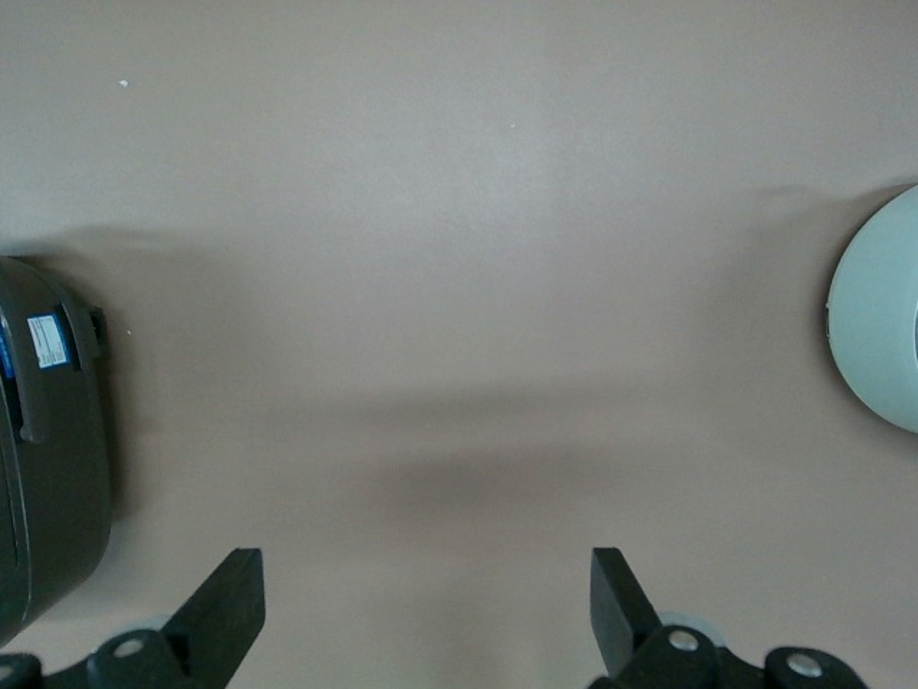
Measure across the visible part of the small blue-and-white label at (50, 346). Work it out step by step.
Actual size ≈ 4.6 cm
Edges: (42, 315), (56, 367)
Size in the image = √((56 - 42)² + (367 - 315)²) = 54 px
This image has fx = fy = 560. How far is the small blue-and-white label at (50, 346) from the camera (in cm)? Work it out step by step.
Distance = focal length · actual size / size in the image = 560 · 4.6 / 54 = 47.7 cm
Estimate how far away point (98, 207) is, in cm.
55.9
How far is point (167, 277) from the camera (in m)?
0.566
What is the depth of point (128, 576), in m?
0.617
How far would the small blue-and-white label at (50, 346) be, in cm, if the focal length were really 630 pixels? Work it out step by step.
Distance = focal length · actual size / size in the image = 630 · 4.6 / 54 = 53.7 cm
